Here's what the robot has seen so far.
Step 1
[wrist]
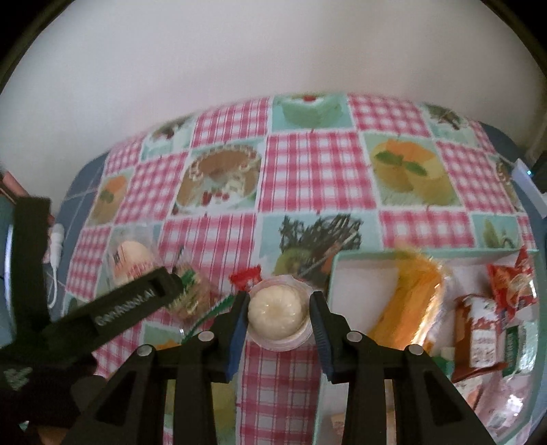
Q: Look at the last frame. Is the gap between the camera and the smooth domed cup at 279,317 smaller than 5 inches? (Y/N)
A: Y.
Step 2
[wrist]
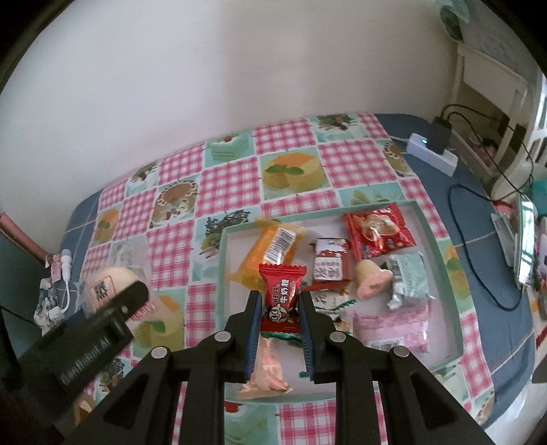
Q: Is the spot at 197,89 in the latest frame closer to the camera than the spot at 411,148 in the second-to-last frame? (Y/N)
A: N.
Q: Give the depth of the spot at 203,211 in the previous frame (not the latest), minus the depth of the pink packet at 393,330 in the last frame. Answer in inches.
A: 2.0 inches.
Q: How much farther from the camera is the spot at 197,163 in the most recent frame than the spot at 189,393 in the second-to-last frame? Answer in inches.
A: 14.7 inches.
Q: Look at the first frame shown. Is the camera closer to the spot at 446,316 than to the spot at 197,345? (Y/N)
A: N.
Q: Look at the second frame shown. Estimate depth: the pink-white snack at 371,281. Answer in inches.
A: 8.3 inches.
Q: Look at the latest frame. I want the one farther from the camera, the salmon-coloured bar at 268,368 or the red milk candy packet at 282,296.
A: The salmon-coloured bar.
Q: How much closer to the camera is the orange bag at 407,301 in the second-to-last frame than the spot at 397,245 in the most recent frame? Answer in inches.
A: 4.9 inches.
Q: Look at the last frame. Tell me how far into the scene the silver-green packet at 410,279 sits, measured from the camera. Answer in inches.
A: 8.1 inches.
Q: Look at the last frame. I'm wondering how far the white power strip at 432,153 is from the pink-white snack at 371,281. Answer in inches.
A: 12.1 inches.
